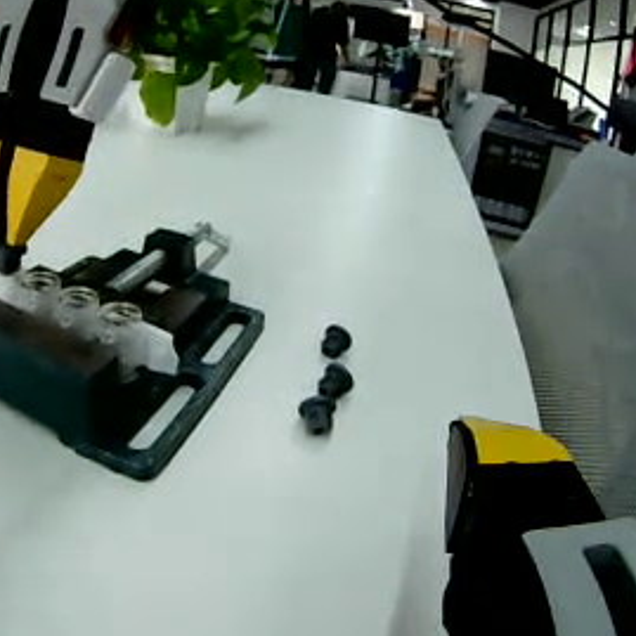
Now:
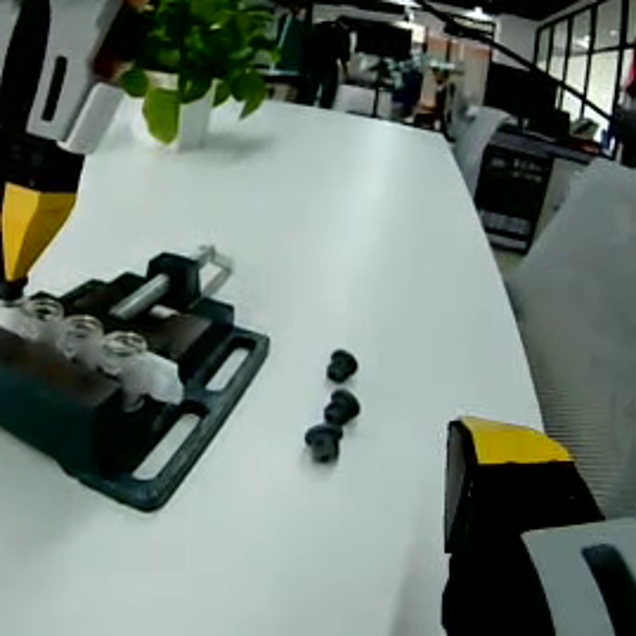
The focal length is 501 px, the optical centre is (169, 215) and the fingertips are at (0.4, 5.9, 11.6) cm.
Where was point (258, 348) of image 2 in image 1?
[253, 323]
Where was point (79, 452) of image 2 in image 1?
[75, 422]
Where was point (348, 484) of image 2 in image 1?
[342, 457]
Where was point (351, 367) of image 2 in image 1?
[345, 342]
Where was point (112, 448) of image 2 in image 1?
[107, 417]
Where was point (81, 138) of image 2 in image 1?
[91, 105]
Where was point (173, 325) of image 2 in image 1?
[169, 299]
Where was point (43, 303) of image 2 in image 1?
[41, 276]
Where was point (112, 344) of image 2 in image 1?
[109, 314]
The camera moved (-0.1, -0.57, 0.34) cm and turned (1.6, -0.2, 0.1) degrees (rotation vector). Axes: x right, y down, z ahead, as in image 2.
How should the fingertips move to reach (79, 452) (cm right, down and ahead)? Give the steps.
In image 1: (75, 422)
Lens distortion: too large to triangulate
Depth ≈ 18.6 cm
Right of the camera ≈ -3.7 cm
Down from the camera ≈ 9.7 cm
From the fingertips = (right, down, depth) - fingertips = (-3.7, 9.7, 18.6) - (0.4, 5.9, 11.6) = (-4.1, 3.8, 7.0) cm
Between the fingers? no
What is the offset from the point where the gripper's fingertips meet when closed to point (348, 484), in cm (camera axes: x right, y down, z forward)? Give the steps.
In image 1: (342, 457)
Lens distortion: too large to triangulate
Depth ≈ 19.5 cm
Right of the camera ≈ 8.2 cm
Down from the camera ≈ 12.3 cm
From the fingertips = (right, down, depth) - fingertips = (8.2, 12.3, 19.5) - (0.4, 5.9, 11.6) = (7.8, 6.4, 7.9) cm
Between the fingers? no
